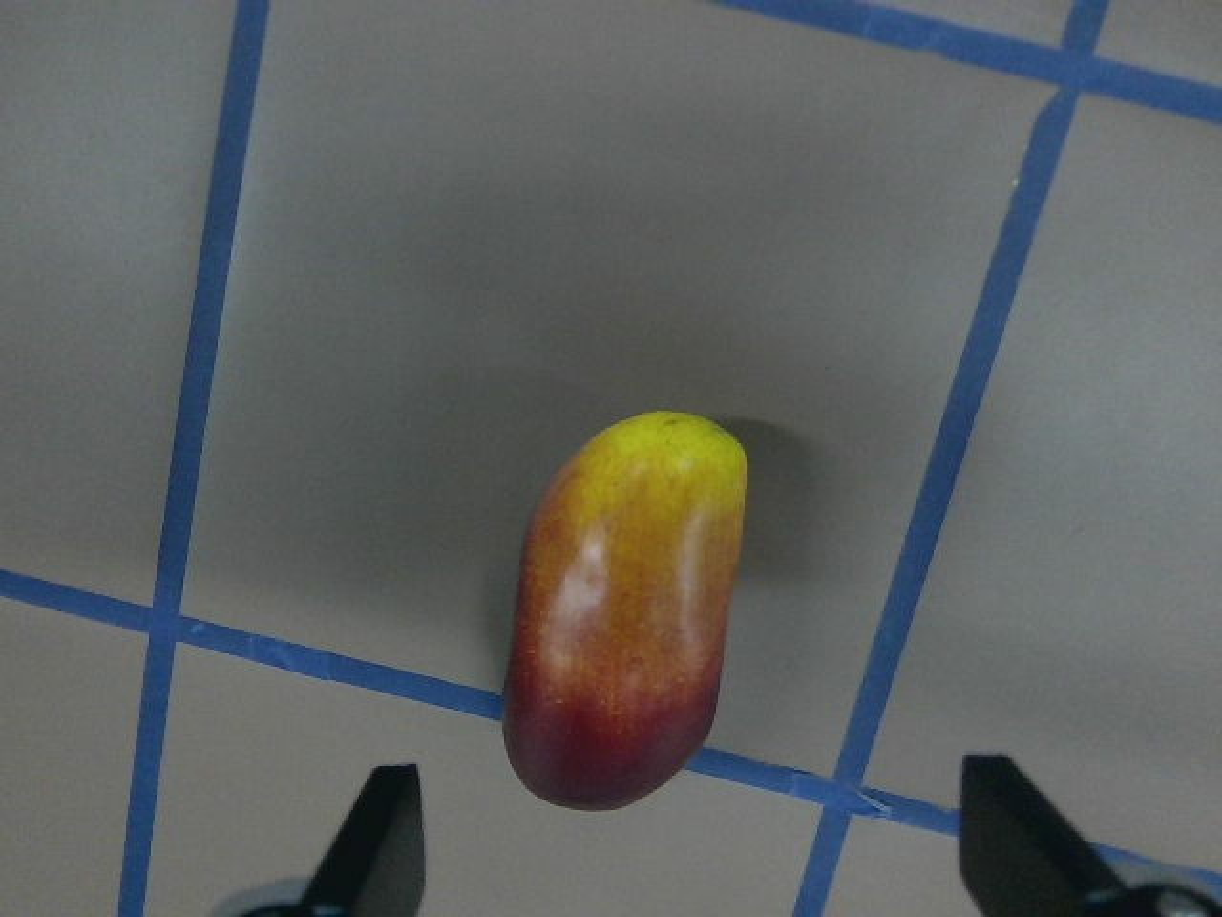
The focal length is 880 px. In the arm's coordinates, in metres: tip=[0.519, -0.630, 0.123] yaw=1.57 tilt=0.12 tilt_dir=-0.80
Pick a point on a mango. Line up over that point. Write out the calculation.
Mango: at (634, 535)
Where the gripper would land: (687, 623)
Error right in the image ~ -0.014 m
Error up in the image ~ 0.025 m
Image right, in the arm's axes = (cos(yaw), sin(yaw)) = (cos(1.57), sin(1.57)) = (0.001, 1.000)
Image up, in the arm's axes = (-sin(yaw), cos(yaw)) = (-1.000, 0.001)
Move = error right * image right + error up * image up = -0.014 * (0.001, 1.000) + 0.025 * (-1.000, 0.001) = (-0.025, -0.014) m
New position = tip + move = (0.519, -0.630) + (-0.025, -0.014) = (0.494, -0.644) m
Length of the move = sqrt((-0.025)**2 + (-0.014)**2) = 0.029 m
Lined up already (within 0.02 m)? 0.029 >= 0.02, so no
